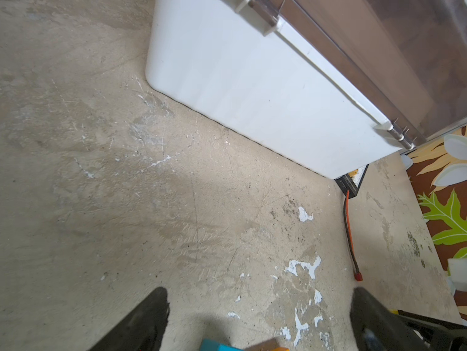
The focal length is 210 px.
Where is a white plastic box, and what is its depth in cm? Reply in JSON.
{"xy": [253, 80], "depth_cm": 19.7}
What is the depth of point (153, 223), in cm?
17.6
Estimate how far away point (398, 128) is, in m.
0.236
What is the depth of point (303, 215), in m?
0.296
